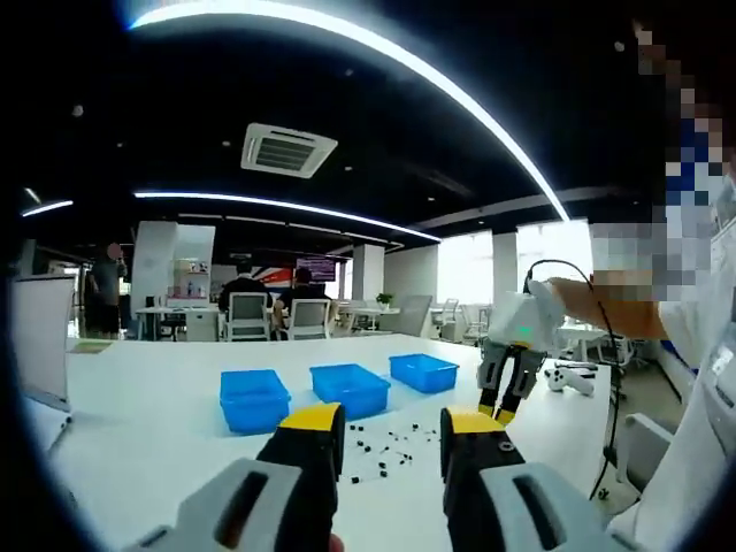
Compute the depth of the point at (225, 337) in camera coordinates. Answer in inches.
approximately 91.3 inches
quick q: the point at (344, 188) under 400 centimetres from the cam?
yes
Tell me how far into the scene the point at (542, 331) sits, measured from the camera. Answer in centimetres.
approximately 21.4 centimetres
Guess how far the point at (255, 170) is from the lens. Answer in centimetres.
approximately 256.6 centimetres
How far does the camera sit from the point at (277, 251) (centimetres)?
approximately 515.3 centimetres
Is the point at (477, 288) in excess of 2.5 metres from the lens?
yes
